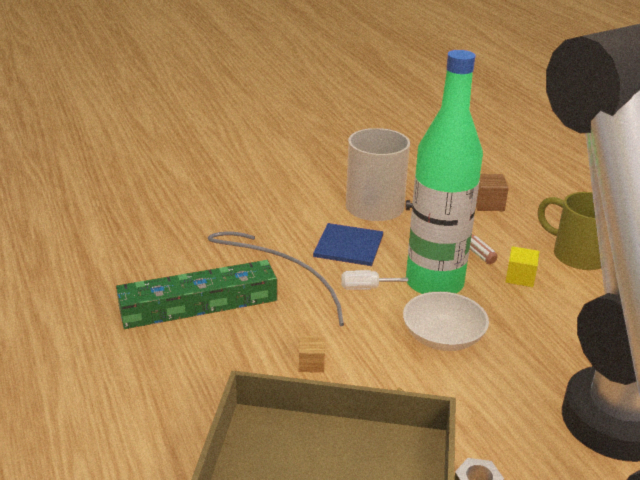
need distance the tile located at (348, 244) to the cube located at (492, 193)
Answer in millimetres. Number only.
239
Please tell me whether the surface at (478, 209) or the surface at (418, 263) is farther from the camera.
surface at (478, 209)
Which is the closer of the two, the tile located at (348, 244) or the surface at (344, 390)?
surface at (344, 390)
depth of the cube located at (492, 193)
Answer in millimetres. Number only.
1184
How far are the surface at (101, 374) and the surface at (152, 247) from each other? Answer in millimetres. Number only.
254
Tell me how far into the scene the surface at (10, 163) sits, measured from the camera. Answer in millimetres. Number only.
1297
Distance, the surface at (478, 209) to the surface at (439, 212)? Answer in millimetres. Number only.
263
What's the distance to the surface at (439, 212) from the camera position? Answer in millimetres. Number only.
954
